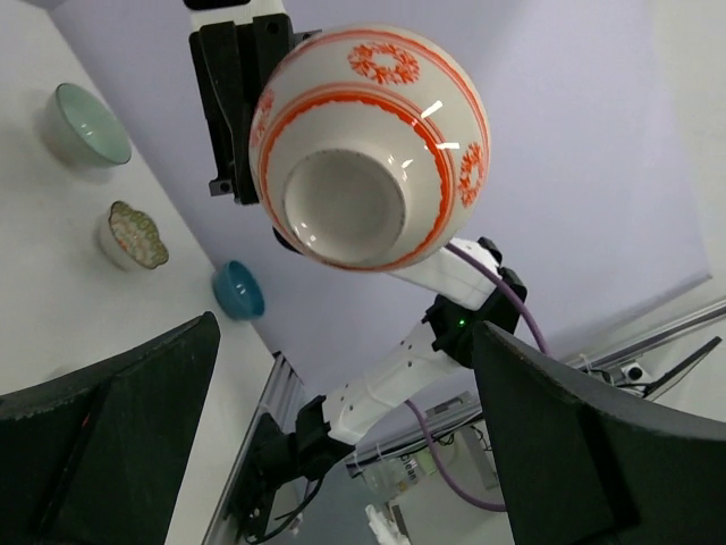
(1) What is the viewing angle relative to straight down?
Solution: Approx. 81 deg.
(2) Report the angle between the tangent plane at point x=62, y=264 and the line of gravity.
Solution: Approx. 90 deg.
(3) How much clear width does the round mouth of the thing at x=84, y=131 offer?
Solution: Approx. 10.4cm.
